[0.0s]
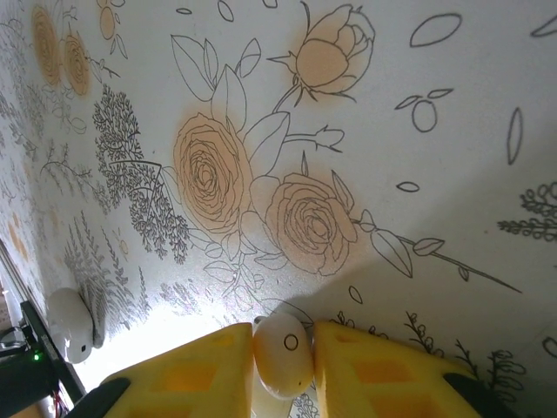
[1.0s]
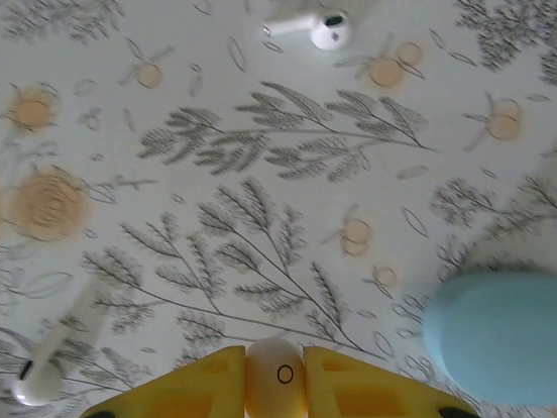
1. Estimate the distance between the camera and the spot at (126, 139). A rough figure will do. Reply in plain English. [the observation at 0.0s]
6 inches or so.
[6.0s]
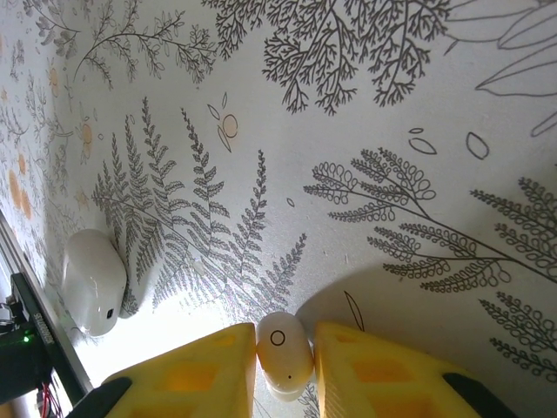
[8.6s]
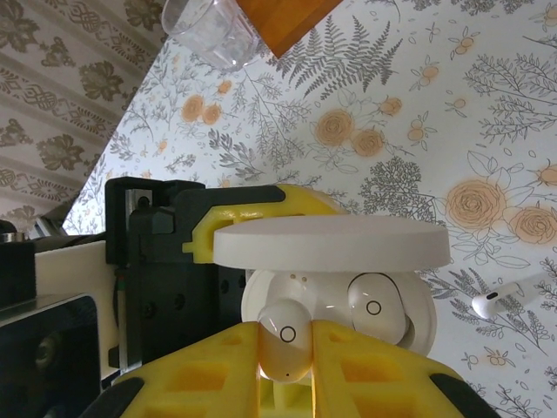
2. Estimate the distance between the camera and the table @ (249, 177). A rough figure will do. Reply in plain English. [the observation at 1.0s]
About 6 inches from the camera.
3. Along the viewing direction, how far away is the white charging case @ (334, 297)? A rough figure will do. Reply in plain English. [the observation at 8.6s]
It's roughly 4 inches from the lens.
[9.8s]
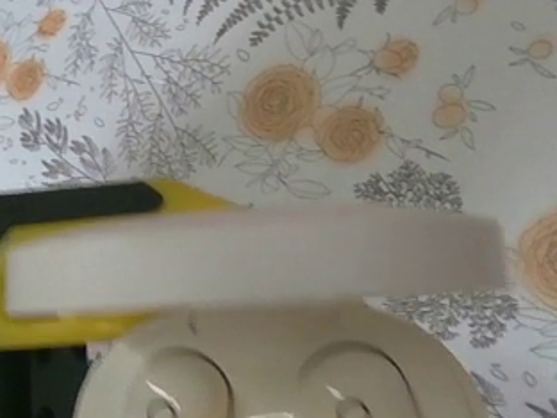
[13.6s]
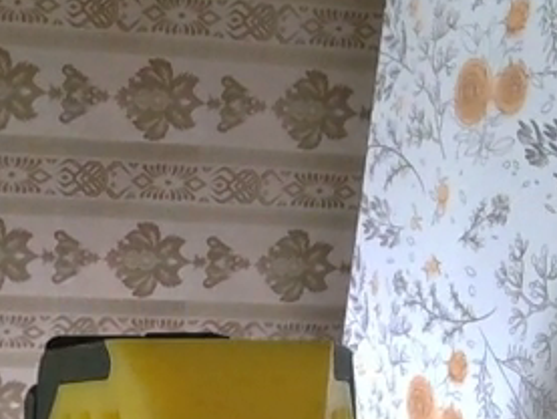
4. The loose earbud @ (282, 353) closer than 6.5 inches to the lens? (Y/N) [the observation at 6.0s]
Y.
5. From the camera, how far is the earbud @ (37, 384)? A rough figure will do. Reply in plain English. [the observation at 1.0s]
The camera is 6 inches from the earbud @ (37, 384).
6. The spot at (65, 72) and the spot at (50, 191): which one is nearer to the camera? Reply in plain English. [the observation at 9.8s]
It looks like the spot at (50, 191) is nearer.
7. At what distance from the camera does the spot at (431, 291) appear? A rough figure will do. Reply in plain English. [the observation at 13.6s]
Maybe 21 inches.
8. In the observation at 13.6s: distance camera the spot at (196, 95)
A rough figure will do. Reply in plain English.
Estimated at 26 inches.
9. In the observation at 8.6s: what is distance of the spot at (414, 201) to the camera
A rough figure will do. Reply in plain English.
About 11 inches from the camera.
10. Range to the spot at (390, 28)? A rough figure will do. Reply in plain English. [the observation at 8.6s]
Around 13 inches.
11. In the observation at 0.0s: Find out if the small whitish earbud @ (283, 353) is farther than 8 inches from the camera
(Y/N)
N.
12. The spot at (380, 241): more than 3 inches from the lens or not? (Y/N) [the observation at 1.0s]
Y.
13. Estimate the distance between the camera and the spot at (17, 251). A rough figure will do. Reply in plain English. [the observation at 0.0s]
Maybe 17 inches.
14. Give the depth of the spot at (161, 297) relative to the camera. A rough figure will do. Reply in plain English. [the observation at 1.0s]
Close to 6 inches.
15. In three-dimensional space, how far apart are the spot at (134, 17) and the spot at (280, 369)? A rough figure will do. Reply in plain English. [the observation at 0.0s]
Estimated: 5 inches.
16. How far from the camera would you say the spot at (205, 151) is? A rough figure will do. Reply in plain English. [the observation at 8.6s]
It's about 17 inches away.
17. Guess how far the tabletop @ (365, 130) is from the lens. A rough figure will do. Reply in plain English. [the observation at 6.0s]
I'd say 3 inches.
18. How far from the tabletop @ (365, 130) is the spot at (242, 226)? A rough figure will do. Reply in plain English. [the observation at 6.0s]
That's roughly 2 inches.
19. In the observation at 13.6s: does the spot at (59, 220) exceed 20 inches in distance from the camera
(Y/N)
Y.
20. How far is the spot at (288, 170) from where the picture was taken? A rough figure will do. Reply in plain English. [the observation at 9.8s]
Roughly 13 inches from the viewpoint.
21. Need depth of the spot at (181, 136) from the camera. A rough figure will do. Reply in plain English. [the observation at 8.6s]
Around 18 inches.
